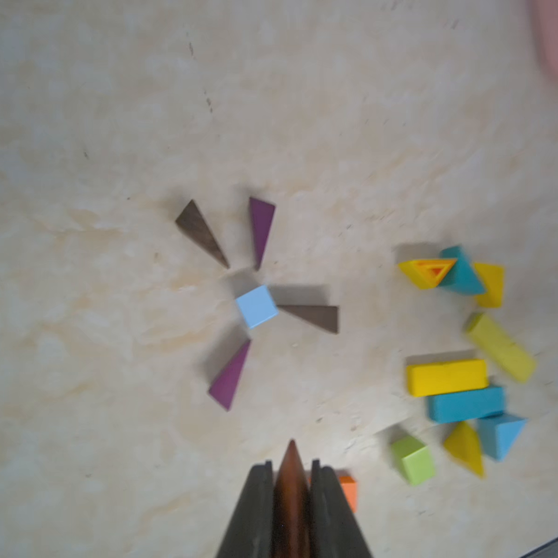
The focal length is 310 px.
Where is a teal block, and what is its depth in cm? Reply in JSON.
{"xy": [462, 282], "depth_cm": 32.9}
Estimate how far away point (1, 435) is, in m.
0.27
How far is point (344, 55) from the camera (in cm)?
34.4
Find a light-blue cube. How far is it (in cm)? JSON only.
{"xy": [258, 307], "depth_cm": 28.8}
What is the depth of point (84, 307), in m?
0.29
